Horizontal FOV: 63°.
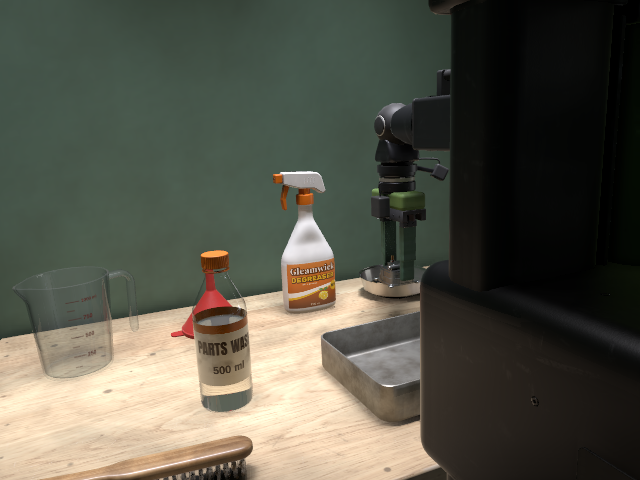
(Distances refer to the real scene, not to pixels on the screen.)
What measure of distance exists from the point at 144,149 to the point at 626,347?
0.907m

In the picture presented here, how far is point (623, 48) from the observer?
13.22 inches

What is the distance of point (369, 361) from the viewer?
30.67 inches

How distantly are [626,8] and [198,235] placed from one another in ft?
2.818

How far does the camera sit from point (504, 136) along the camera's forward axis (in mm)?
314

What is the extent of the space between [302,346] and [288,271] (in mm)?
174

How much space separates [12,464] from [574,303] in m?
0.599

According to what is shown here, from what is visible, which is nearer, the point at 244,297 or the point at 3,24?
the point at 3,24

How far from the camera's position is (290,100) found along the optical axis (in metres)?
1.082

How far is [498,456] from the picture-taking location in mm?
337

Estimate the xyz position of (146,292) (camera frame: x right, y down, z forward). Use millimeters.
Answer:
(-345, 105, 1036)

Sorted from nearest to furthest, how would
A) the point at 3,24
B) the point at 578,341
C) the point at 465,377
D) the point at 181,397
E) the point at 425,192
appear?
the point at 578,341, the point at 465,377, the point at 181,397, the point at 3,24, the point at 425,192

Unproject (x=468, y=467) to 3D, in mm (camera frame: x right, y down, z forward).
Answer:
(105, 161, 369)

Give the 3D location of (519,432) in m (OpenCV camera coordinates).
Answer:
(0.121, 0.117, 0.316)

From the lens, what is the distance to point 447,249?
51.65 inches

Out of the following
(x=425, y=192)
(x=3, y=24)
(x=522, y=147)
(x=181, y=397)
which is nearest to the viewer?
(x=522, y=147)

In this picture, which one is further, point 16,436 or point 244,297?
point 244,297

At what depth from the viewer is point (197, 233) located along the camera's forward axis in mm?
1055

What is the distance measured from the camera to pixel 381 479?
0.525m

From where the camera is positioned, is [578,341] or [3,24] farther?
[3,24]

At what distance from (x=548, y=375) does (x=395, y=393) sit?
0.341 m

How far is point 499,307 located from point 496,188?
7.4 centimetres

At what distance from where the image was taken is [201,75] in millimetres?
1003
